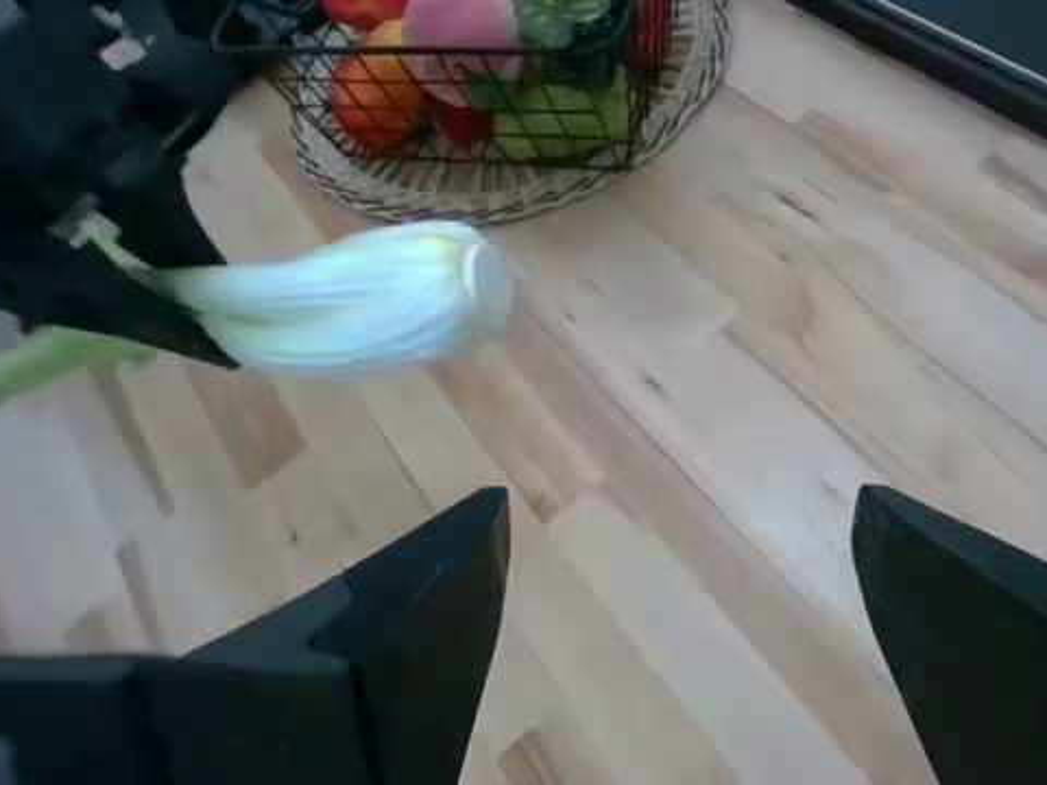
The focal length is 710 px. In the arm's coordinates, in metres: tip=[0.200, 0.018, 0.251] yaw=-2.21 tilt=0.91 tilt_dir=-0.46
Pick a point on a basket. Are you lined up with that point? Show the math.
Basket: pixel (539, 101)
Going straight down, the gripper lands at: (767, 709)
Offset right in the image ≈ -0.105 m
Offset up in the image ≈ 0.351 m
Image right, in the arm's axes = (cos(yaw), sin(yaw)) = (cos(-2.21), sin(-2.21)) = (-0.597, -0.803)
Image up, in the arm's axes = (-sin(yaw), cos(yaw)) = (0.803, -0.597)
Move = offset right * image right + offset up * image up = -0.105 * (-0.597, -0.803) + 0.351 * (0.803, -0.597) = (0.345, -0.125) m
New position = tip + move = (0.200, 0.018) + (0.345, -0.125) = (0.545, -0.107) m
Length of the move = sqrt(0.345^2 + (-0.125)^2) = 0.367 m
Lined up (within 0.02 m)? 0.367 >= 0.02, so no
